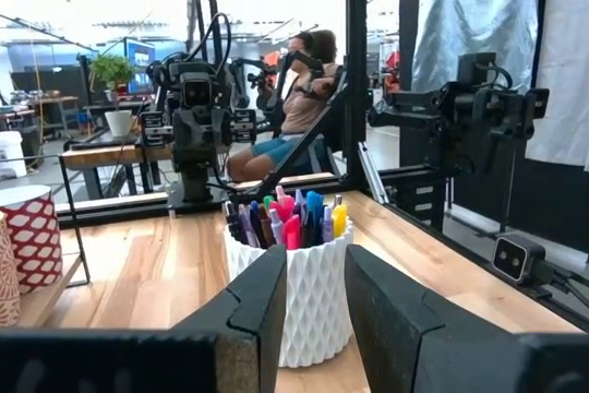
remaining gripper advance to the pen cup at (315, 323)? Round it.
15 centimetres

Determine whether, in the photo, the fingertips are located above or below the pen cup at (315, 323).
above

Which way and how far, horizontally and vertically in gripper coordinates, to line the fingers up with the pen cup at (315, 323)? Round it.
1 centimetre right, 15 centimetres down

